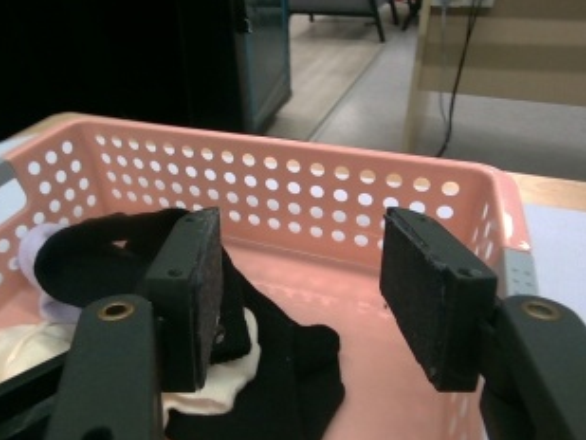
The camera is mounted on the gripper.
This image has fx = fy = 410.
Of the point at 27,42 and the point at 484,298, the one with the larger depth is the point at 27,42.
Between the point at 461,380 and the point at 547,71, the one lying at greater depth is the point at 547,71.
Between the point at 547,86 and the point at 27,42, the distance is 157 centimetres.
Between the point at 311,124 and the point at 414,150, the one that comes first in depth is the point at 414,150.
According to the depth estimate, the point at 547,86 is 128 centimetres from the camera.
